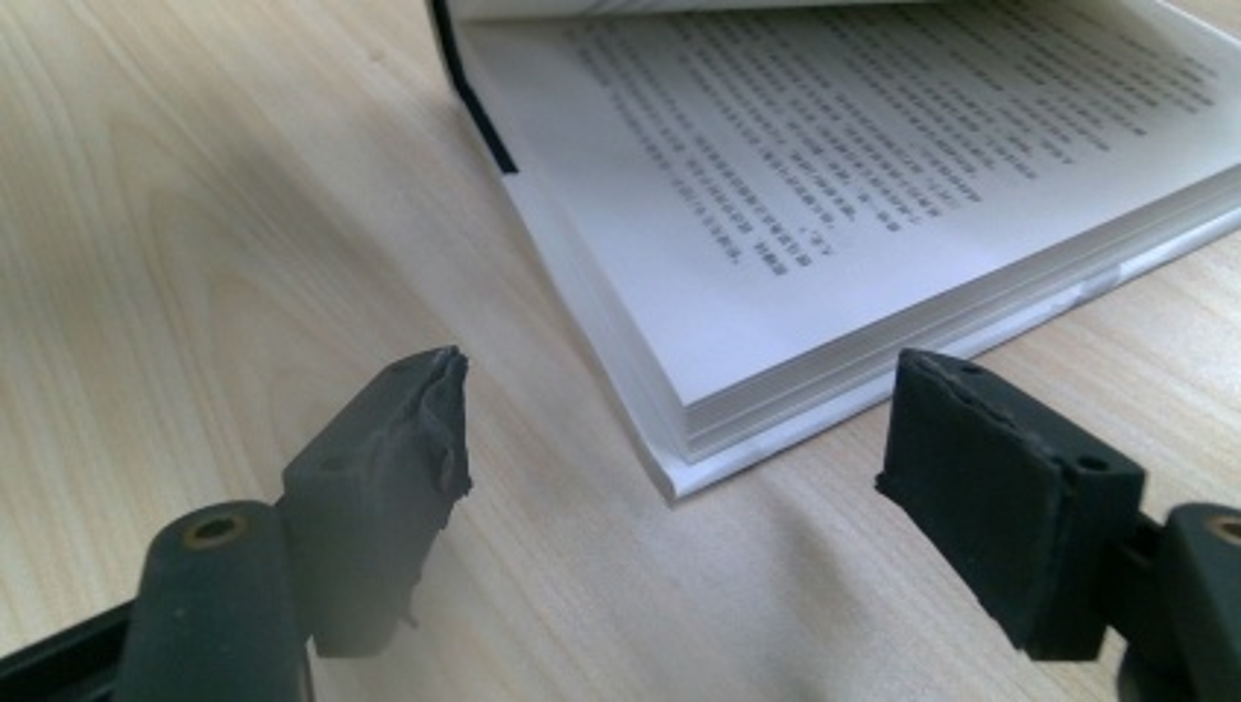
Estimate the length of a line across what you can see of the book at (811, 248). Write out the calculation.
Actual span ≈ 17.6 cm
Edges: (537, 248), (1195, 248)
Apparent span = 1195 − 537 = 658 px
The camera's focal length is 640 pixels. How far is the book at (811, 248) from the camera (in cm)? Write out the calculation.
Distance = focal length × actual span ÷ apparent span = 640 × 17.6 ÷ 658 = 17.1 cm
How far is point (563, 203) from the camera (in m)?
0.164
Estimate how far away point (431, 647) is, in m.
0.117
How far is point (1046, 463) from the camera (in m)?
0.067
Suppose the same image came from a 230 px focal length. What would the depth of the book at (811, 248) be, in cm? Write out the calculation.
Distance = focal length × actual span ÷ apparent span = 230 × 17.6 ÷ 658 = 6.2 cm
